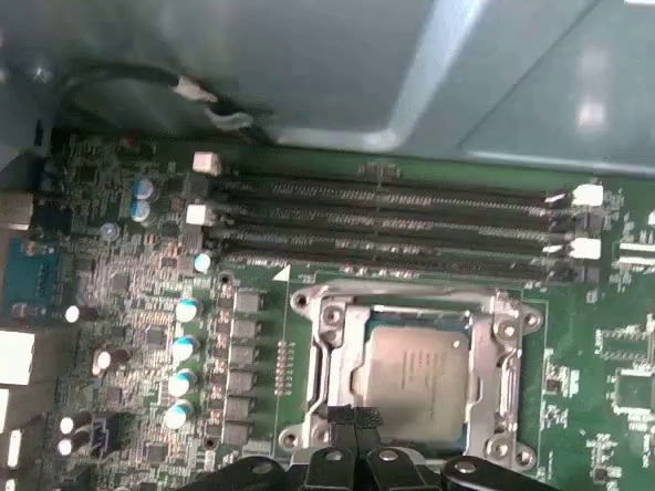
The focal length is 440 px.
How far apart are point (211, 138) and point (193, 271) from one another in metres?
0.057

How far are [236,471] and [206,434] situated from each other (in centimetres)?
7.8

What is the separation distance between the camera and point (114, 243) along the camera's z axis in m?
0.180

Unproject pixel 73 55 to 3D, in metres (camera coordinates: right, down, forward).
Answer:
(-0.083, -0.062, 0.144)

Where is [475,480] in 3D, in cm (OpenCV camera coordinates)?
(3.4, 5.4, 9.8)

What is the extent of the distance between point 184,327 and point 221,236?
0.040m

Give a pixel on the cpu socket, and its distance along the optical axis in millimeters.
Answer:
(495,363), 169 millimeters

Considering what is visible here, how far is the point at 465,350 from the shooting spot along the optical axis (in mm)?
170

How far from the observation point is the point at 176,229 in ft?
0.592

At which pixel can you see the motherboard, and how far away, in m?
[139, 320], 0.176 m

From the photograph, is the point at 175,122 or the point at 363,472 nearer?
the point at 363,472

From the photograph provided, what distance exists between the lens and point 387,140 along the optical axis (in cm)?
18.4

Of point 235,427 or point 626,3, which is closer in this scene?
point 626,3

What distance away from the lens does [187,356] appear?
173 millimetres

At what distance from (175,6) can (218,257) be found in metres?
0.091

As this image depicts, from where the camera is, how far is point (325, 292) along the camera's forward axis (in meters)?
0.174

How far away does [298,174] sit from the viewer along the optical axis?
18.4 centimetres

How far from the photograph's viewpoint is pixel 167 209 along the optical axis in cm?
18.1
